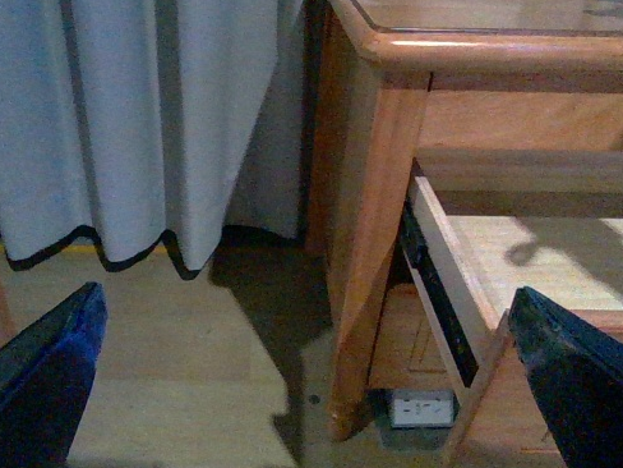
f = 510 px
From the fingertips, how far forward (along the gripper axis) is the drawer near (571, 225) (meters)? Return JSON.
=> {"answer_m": 0.29}
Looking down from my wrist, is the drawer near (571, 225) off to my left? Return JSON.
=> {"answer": false}
